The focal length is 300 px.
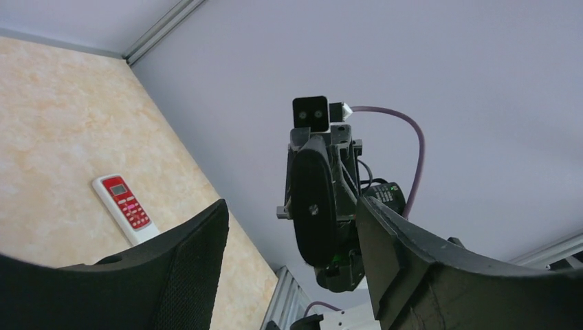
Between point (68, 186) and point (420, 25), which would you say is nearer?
point (68, 186)

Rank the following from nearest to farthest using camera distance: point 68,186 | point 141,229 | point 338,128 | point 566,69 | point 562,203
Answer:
1. point 338,128
2. point 68,186
3. point 141,229
4. point 566,69
5. point 562,203

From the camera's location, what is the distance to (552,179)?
0.72 m

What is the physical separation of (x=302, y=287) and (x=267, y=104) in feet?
1.78

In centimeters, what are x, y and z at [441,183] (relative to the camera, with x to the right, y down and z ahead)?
(37.1, 4.8, 75.9)

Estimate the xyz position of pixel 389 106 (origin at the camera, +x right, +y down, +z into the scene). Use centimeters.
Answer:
(23.1, -14.6, 73.8)

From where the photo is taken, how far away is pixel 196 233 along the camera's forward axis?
104 mm

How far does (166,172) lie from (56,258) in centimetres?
30.3

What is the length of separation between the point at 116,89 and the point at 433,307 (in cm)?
76.2

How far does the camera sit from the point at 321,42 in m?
0.73

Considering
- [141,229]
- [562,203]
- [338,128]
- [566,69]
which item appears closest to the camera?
[338,128]

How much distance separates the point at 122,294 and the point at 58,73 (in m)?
0.65

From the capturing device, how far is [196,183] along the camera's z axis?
0.73m

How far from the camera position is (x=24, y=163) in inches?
15.84

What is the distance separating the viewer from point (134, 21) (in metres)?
0.70

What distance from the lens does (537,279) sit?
4.7 cm

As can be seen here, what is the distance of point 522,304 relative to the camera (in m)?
0.05

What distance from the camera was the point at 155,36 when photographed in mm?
774

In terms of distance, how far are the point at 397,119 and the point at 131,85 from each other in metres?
0.66

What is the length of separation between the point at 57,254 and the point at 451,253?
1.526ft

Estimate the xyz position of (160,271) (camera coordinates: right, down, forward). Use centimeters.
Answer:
(-3.7, 2.9, 8.0)

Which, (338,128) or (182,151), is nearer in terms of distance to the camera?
(338,128)

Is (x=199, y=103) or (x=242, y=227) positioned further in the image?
(x=242, y=227)
